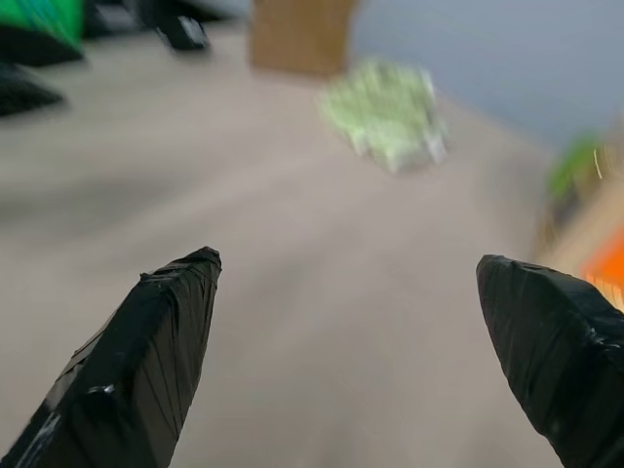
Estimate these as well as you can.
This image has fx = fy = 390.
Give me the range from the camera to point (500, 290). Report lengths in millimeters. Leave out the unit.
91
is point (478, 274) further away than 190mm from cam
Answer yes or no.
No.
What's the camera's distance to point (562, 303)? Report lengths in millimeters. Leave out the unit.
68
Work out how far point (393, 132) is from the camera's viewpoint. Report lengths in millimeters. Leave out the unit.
454
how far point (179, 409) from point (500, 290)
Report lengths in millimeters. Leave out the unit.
75
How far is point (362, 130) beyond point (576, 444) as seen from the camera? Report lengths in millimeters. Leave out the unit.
415
